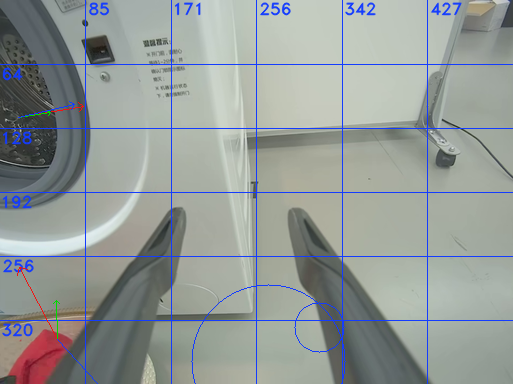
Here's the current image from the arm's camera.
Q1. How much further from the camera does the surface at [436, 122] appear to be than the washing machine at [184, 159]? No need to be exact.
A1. My estimate is 641 mm.

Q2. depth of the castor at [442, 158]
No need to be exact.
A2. Approximately 798 mm.

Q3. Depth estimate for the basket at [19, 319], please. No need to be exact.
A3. Roughly 334 mm.

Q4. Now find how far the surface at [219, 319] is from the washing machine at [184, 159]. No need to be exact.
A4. My estimate is 345 mm.

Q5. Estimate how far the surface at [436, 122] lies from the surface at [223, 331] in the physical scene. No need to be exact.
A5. It comes to 892 mm.

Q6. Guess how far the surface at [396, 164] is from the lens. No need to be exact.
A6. Roughly 839 mm from the viewpoint.

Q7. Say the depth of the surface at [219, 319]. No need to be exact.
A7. The surface at [219, 319] sits about 469 mm away.

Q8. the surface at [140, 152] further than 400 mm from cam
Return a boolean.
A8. False

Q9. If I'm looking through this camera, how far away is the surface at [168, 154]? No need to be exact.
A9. It's 241 mm away.

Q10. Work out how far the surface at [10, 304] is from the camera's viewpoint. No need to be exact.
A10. Roughly 420 mm from the viewpoint.

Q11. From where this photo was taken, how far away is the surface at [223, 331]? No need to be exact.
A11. It's about 453 mm away.

